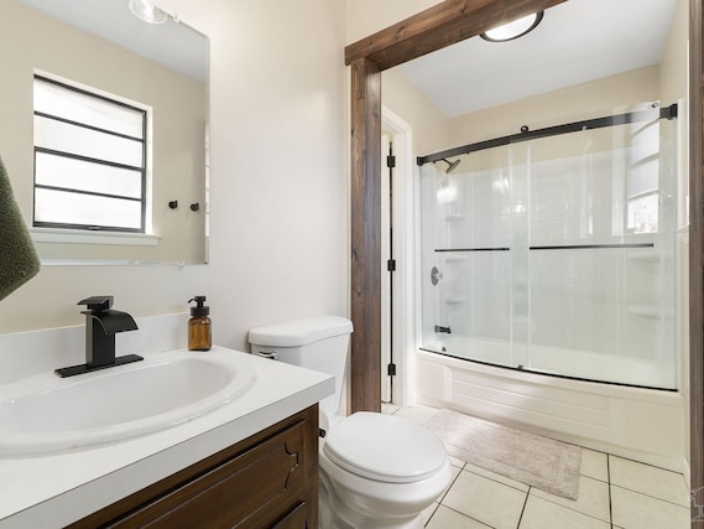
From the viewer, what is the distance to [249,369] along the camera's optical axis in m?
0.82

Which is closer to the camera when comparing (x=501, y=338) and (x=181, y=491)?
(x=181, y=491)

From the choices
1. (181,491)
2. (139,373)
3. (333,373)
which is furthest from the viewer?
(333,373)

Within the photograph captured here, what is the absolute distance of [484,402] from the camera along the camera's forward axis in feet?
7.29

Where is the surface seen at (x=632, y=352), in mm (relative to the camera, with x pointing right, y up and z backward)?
(1764, -550, -2088)

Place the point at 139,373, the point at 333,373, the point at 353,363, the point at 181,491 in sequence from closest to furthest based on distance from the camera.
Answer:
the point at 181,491
the point at 139,373
the point at 333,373
the point at 353,363

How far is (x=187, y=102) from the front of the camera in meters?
1.14

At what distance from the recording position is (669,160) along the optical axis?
6.40 ft

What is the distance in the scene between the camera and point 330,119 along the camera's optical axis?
1.70m

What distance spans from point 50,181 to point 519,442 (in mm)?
2384

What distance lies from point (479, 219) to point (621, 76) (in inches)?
60.3

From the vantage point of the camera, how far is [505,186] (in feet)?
8.51

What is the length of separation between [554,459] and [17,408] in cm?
219

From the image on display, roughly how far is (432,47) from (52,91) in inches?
58.9

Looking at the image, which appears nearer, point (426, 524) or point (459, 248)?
point (426, 524)

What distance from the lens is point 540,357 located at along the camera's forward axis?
2.33 m

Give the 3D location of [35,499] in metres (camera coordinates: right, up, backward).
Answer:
(-0.35, -0.26, -0.39)

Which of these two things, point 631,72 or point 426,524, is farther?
point 631,72

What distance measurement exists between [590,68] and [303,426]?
3.18m

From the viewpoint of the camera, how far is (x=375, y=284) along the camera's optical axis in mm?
1793

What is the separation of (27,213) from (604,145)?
9.71ft

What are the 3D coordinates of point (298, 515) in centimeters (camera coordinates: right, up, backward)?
(-11, -53, -73)

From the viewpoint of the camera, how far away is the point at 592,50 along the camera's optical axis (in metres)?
2.30
